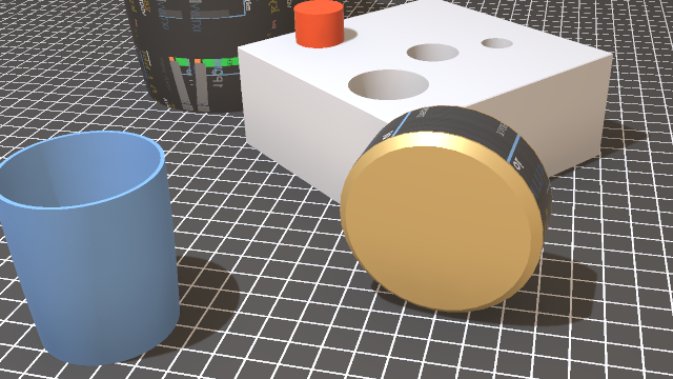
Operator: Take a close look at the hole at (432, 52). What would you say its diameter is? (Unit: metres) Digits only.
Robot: 0.029
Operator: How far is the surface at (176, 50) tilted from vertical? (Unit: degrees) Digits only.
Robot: 5
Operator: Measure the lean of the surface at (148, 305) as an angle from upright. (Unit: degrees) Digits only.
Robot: 3
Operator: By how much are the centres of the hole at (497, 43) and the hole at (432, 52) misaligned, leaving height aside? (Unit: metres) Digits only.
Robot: 0.040
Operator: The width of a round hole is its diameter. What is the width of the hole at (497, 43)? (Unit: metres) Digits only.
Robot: 0.018
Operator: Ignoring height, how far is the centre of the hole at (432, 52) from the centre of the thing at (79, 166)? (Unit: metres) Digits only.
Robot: 0.218
